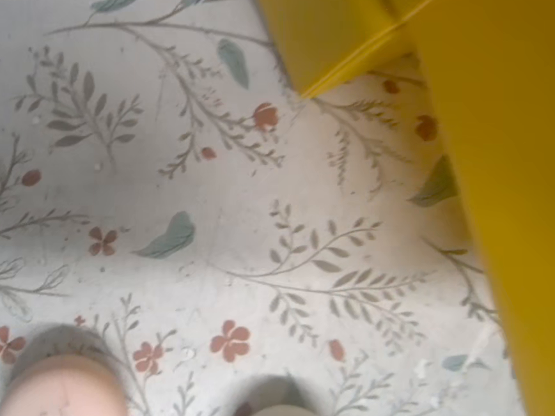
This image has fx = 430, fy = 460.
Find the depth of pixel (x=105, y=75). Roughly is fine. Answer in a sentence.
Seen from the camera, pixel (x=105, y=75) lies at a depth of 0.17 meters.
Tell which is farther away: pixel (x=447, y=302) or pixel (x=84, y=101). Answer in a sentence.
Given pixel (x=447, y=302) and pixel (x=84, y=101), the farther one from the lens is pixel (x=447, y=302).
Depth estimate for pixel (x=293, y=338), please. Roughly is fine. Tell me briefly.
Looking through the camera, pixel (x=293, y=338) is about 0.19 meters away.
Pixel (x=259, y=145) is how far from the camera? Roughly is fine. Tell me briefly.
The z-distance from the camera to pixel (x=259, y=145) is 0.19 meters.
